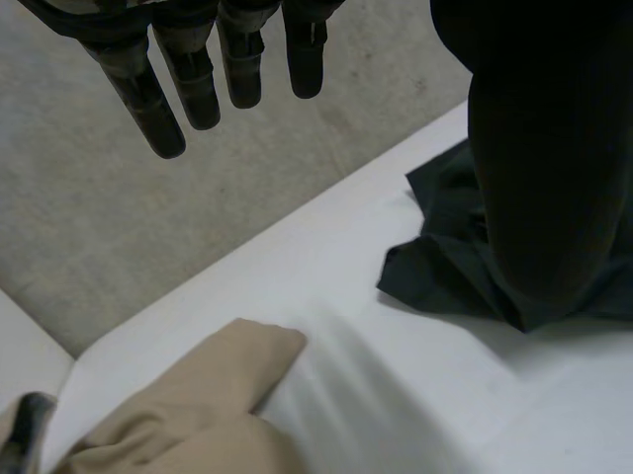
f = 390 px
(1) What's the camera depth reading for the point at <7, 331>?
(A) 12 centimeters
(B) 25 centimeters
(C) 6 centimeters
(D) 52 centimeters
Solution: (D)
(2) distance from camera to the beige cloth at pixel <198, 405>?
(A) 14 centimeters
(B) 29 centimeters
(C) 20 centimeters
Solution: (B)
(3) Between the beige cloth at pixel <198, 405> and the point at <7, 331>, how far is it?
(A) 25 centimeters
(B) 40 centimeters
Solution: (B)
